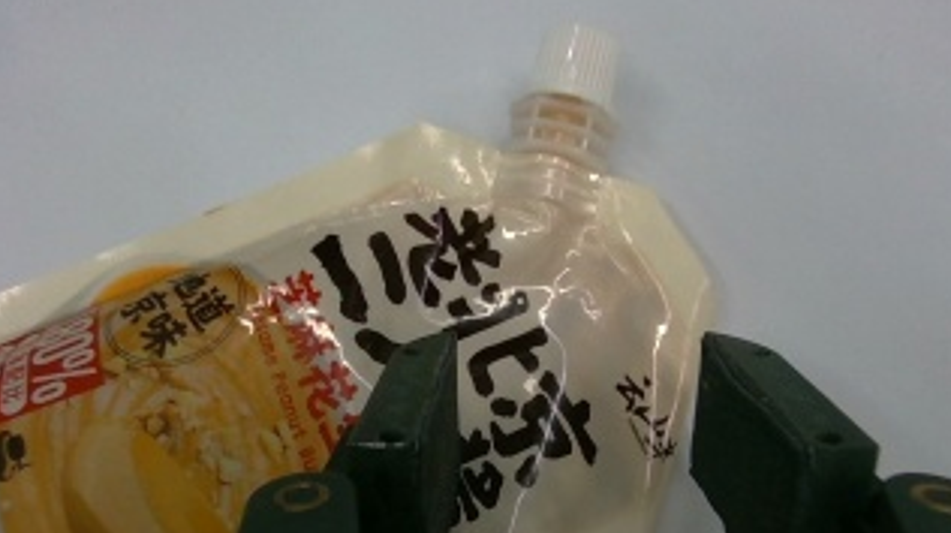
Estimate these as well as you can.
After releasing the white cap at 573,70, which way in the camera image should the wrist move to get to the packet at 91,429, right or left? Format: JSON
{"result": "left"}
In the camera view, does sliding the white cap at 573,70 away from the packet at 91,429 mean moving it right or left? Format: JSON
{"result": "right"}
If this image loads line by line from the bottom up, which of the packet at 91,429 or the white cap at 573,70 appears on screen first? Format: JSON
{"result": "the packet"}
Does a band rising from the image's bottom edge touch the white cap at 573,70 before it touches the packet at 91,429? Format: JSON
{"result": "no"}
